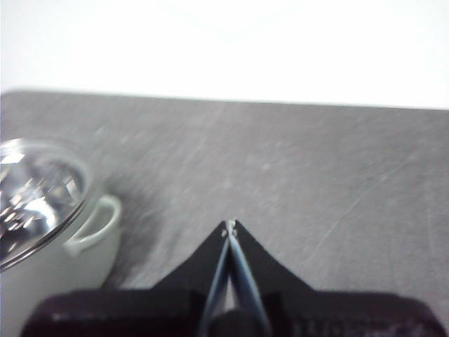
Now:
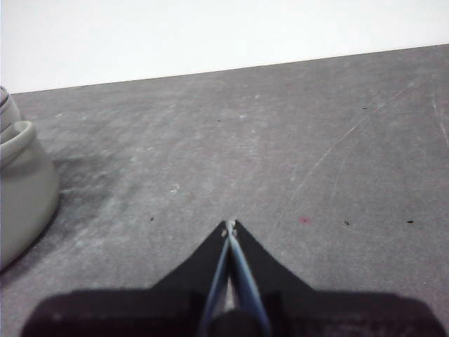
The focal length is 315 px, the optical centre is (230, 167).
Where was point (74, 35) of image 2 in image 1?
[114, 50]
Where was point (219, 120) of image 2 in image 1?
[245, 167]
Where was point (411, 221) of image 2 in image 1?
hidden
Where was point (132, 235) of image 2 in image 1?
hidden
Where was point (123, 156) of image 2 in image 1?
[163, 195]
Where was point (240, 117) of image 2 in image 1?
[263, 168]
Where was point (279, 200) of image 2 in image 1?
[295, 268]
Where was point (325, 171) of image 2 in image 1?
[333, 245]
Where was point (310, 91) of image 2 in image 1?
[326, 147]
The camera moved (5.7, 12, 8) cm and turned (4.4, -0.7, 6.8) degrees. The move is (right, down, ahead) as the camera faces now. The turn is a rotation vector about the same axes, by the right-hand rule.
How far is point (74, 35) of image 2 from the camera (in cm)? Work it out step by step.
Same point in image 1: (114, 50)
Lens distortion: small
With the camera's turn undone = (114, 50) rotated by (-4.4, 0.7, -6.8) degrees = (110, 91)
Parallax in y = 91 − 35 = 56 px
Pixels from centre = 91 − 167 = -76 px
Depth = (focal length × move down − pixels from centre × move ahead) / parallax = (315 × 12 − (-76) × 8) / 56 = (3780 − (-608)) / 56 = 4388 / 56 = 78.4 cm
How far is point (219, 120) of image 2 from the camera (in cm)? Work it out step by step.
Same point in image 1: (245, 167)
Lens distortion: small
With the camera's turn undone = (245, 167) rotated by (-4.4, 0.7, -6.8) degrees = (250, 189)
Parallax in y = 189 − 120 = 69 px
Pixels from centre = 189 − 167 = 22 px
Depth = (focal length × move down − pixels from centre × move ahead) / parallax = (315 × 12 − 22 × 8) / 69 = (3780 − 176) / 69 = 3604 / 69 = 52.2 cm
